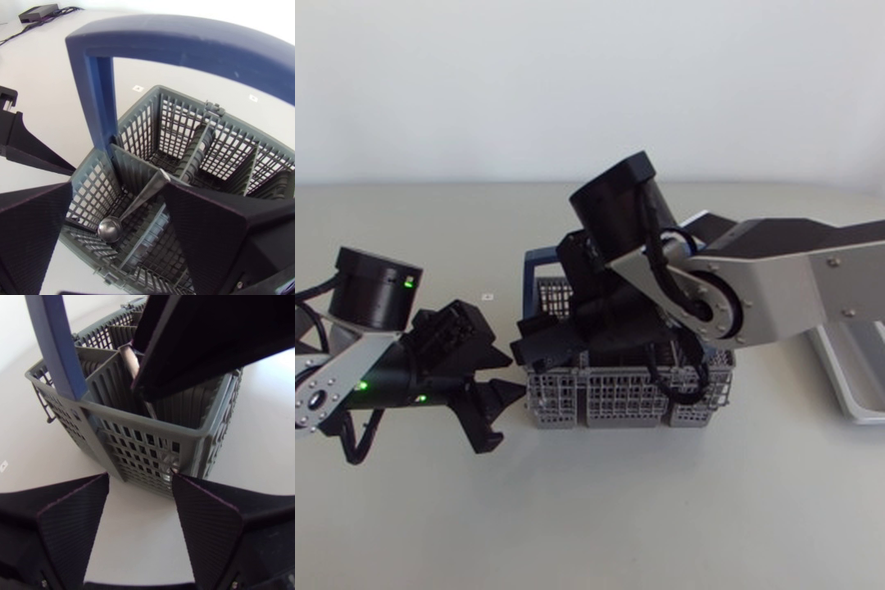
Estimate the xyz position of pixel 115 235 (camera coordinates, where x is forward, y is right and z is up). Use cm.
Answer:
(17.7, -3.1, -9.1)

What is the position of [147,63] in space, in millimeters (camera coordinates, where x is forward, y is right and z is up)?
(379, 5, 182)

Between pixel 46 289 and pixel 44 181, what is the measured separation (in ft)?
0.52

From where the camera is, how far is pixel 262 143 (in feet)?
0.48

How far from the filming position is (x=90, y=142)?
0.902 feet

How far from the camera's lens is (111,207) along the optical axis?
0.20 meters

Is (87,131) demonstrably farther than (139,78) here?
No

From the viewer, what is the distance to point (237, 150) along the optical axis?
0.17m

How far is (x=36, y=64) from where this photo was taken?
40.6cm

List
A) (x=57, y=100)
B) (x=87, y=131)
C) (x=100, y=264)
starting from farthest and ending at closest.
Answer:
(x=57, y=100) → (x=87, y=131) → (x=100, y=264)

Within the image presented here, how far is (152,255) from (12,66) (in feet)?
1.99

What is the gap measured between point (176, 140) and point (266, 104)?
0.25m

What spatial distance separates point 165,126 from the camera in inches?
7.94

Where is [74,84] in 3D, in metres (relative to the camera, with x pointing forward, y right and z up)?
(0.348, -0.149, 0.132)

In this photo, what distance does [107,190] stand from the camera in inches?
6.80

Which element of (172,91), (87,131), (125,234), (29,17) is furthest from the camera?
(29,17)

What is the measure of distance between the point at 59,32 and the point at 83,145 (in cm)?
51.2

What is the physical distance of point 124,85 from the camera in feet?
1.11

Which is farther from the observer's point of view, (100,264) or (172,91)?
(172,91)

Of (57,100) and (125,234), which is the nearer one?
(125,234)

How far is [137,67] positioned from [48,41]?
35.9cm

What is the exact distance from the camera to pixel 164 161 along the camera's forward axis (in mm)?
245

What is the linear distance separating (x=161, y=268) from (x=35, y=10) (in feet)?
3.52
